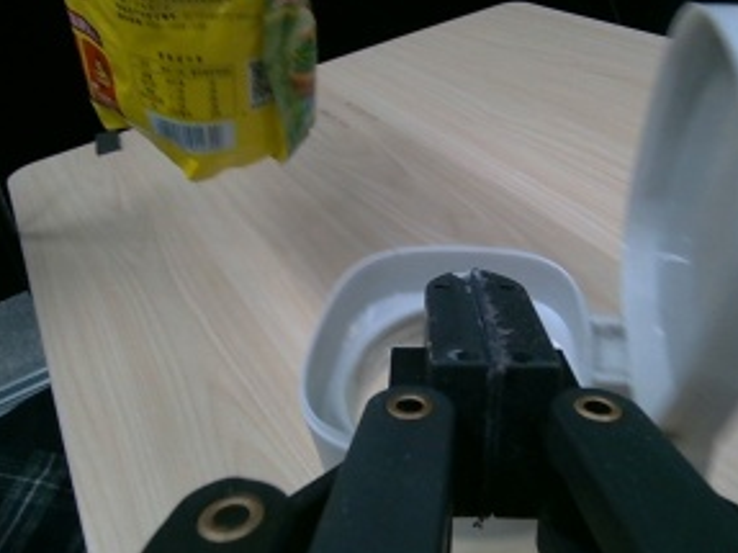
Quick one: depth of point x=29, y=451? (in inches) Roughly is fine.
Point x=29, y=451 has a depth from the camera of 14 in.
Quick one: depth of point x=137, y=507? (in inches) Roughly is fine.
Point x=137, y=507 has a depth from the camera of 10 in.
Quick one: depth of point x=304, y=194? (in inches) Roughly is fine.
Point x=304, y=194 has a depth from the camera of 16 in.
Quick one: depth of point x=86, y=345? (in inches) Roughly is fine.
Point x=86, y=345 has a depth from the camera of 13 in.
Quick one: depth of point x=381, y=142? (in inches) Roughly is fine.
Point x=381, y=142 has a depth from the camera of 18 in.
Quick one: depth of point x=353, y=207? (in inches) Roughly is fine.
Point x=353, y=207 has a depth from the camera of 15 in.
